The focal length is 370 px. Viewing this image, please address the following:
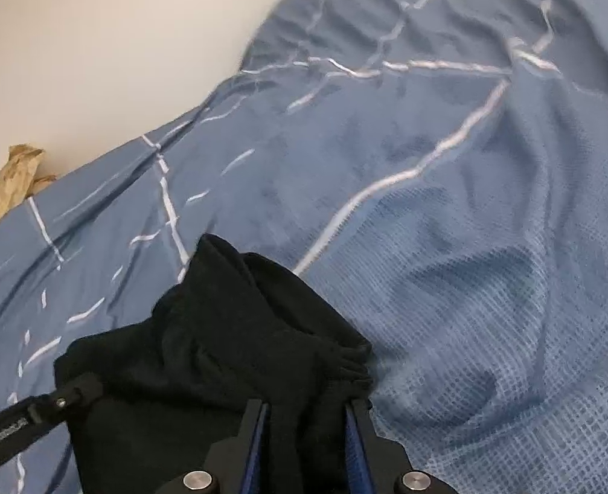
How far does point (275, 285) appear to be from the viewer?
0.169 meters

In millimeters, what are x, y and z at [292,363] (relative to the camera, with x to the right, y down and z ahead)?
(-4, 43, 132)

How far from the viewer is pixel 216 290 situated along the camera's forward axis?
172 millimetres

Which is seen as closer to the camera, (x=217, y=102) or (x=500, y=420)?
(x=500, y=420)

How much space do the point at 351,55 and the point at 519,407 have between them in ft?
1.967

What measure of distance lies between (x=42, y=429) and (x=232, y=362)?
113 mm

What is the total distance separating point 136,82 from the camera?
3.311 ft

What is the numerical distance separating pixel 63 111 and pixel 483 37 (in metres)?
1.148

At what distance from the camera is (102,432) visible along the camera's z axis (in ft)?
0.566

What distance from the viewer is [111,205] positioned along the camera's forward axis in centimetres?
73.6

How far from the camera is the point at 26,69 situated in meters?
0.851

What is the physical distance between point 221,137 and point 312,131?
240 mm

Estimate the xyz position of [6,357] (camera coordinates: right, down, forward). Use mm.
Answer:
(-544, 172, 496)

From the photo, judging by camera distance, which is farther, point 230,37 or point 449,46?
point 230,37

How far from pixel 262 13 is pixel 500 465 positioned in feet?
4.285

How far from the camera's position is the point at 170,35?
995 mm

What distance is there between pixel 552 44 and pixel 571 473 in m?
0.361

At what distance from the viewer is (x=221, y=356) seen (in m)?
0.149

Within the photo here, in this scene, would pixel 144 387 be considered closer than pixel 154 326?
Yes

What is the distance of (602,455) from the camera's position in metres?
0.061

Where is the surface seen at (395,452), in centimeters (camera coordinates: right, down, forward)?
(2.4, 5.2, 8.3)

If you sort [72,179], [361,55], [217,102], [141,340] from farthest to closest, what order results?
[217,102] > [72,179] > [361,55] > [141,340]

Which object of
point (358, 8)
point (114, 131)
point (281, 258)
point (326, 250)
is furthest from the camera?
point (114, 131)
